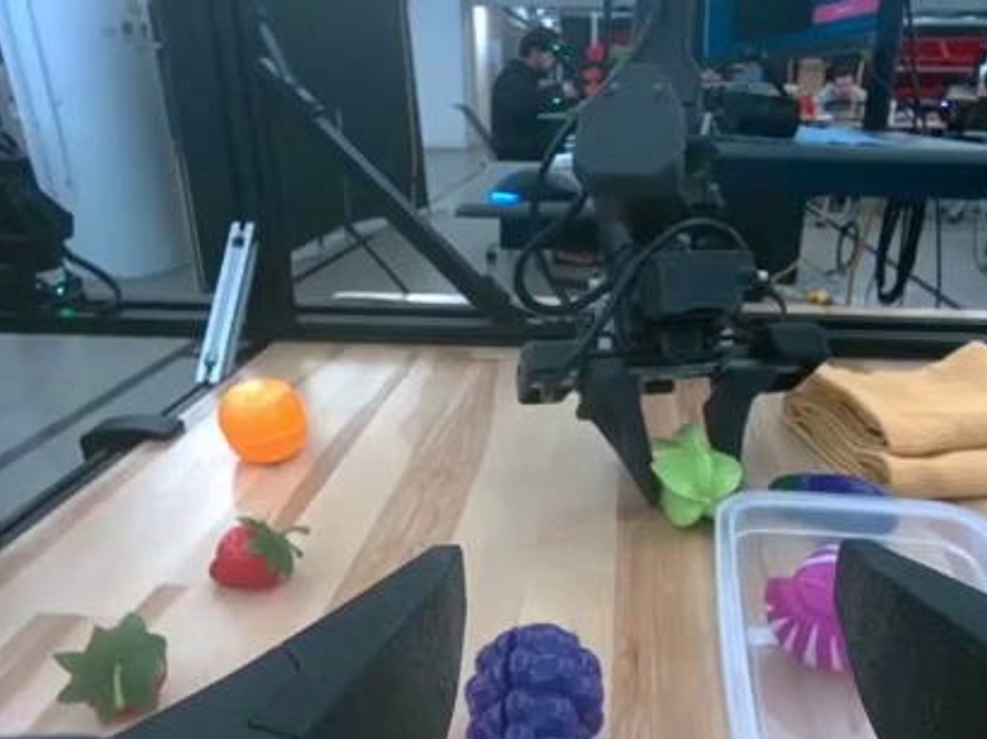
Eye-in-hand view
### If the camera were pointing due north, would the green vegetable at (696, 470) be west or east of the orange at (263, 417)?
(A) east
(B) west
A

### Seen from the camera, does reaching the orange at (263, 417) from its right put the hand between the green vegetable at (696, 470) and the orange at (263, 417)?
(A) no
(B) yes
B

